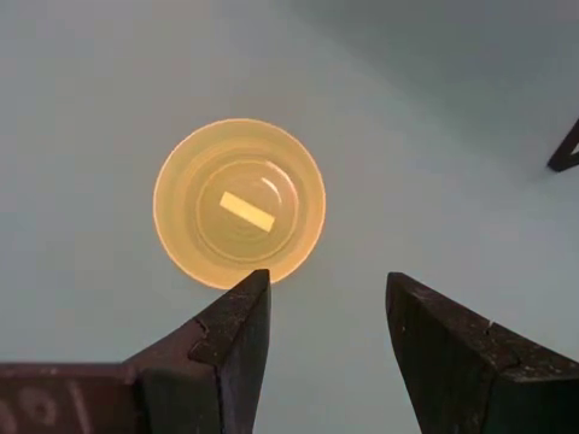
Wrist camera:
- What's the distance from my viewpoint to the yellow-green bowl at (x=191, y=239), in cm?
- 28.7 cm
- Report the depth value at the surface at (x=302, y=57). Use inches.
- 13.4 in
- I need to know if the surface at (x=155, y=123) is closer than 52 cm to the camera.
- yes
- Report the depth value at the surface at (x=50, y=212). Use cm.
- 31.3 cm
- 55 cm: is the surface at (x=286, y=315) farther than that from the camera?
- no
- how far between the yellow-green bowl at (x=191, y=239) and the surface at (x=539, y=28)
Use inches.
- 14.2 in
